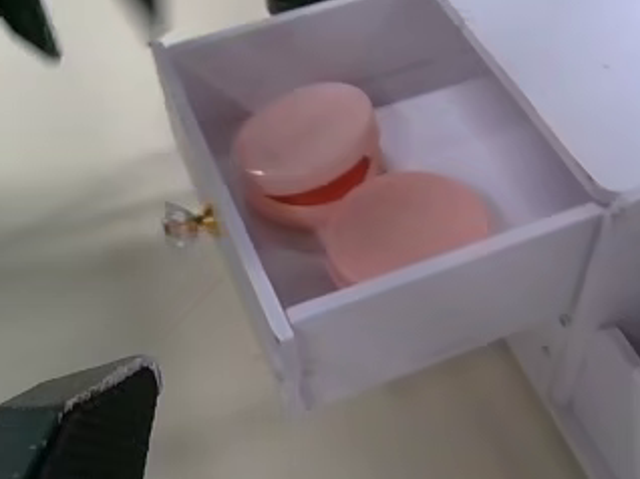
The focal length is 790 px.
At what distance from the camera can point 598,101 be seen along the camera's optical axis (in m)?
0.254

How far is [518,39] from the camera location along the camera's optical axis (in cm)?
28.0

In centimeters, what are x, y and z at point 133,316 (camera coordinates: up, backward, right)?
(-3.5, -35.8, -8.3)

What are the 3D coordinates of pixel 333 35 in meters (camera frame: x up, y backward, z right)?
(0.079, -0.318, 0.006)

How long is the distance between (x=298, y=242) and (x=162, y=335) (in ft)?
0.341

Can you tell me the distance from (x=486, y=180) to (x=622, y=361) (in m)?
0.084

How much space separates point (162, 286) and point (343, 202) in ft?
0.429

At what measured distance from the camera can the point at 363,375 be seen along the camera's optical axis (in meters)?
0.236

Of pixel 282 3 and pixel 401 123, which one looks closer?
pixel 401 123

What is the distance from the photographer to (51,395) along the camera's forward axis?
0.263ft

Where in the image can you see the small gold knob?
(192, 224)

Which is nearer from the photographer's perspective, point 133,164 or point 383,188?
point 383,188

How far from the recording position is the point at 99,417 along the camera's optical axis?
0.082m

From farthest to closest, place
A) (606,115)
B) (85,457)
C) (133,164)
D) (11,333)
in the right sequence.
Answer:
(133,164) > (11,333) > (606,115) > (85,457)

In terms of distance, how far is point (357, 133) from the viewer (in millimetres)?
276

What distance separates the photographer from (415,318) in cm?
22.6

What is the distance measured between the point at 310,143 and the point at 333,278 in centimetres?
5.0

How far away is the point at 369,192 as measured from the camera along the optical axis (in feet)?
0.892
